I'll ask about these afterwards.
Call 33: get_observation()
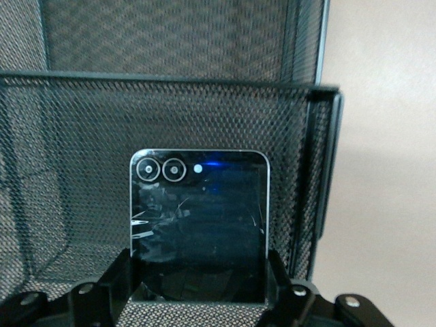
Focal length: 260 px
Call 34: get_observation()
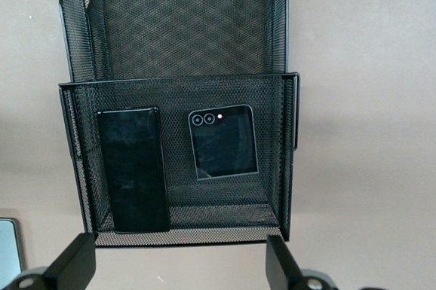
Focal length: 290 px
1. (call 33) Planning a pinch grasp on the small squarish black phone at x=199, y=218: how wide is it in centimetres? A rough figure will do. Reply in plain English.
I'd say 8 cm.
